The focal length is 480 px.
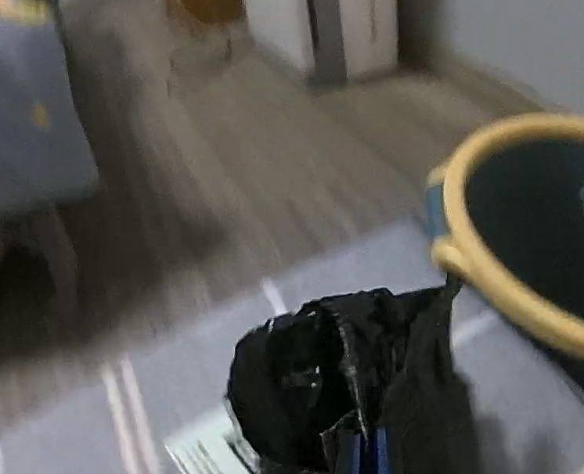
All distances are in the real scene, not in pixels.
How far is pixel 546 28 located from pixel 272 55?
2.224 feet

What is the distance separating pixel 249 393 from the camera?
0.507ft

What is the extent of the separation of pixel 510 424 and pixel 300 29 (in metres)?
0.904

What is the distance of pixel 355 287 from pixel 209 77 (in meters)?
1.030

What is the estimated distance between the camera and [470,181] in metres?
0.361

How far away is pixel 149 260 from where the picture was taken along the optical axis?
746 millimetres

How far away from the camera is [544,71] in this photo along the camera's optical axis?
74.1cm

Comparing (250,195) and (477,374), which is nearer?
(477,374)

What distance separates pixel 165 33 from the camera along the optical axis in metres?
1.610

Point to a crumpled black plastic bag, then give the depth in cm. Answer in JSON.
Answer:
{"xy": [316, 377], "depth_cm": 14.7}

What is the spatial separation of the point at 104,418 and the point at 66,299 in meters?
0.440

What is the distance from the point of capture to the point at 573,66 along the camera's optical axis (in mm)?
672

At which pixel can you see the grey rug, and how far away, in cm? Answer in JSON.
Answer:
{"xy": [528, 404], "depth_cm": 24.5}

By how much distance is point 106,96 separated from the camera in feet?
4.214

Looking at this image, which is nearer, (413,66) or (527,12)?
(527,12)

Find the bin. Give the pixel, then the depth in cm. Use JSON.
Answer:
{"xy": [535, 310], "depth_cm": 25.2}

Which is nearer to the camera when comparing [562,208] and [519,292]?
[519,292]

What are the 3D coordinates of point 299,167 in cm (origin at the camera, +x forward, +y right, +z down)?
(84.4, 1.1, -12.2)

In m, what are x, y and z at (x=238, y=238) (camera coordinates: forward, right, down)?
(0.742, -0.083, 0.002)

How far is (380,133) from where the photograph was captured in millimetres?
885
